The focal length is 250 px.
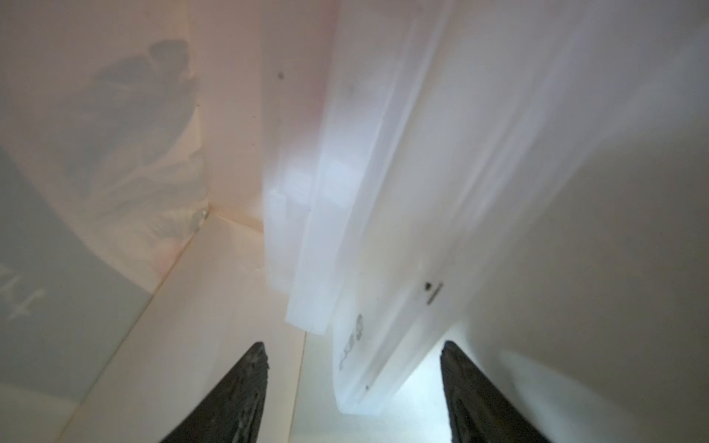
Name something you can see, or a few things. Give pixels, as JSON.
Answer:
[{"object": "frosted white pencil case", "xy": [386, 268]}]

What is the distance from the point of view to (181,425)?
0.061 metres

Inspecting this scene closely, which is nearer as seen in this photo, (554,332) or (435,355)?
(554,332)

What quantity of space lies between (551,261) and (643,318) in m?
0.024

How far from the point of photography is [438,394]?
0.130 meters

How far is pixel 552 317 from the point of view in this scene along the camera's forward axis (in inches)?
3.41

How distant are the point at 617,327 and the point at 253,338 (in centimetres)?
18.5

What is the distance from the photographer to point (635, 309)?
0.069m

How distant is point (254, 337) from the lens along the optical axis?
0.575ft

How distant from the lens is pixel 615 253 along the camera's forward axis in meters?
0.072

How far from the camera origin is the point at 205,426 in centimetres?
6.0

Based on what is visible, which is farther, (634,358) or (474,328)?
(474,328)

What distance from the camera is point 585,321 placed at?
7.9 cm

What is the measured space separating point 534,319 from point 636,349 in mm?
25

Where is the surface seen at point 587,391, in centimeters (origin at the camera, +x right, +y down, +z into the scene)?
(7.5, 5.1, 7.8)

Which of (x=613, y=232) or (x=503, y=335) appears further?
(x=503, y=335)

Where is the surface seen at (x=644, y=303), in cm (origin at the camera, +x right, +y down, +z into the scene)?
(8.0, 2.2, 6.7)

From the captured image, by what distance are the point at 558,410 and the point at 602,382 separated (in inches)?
0.74
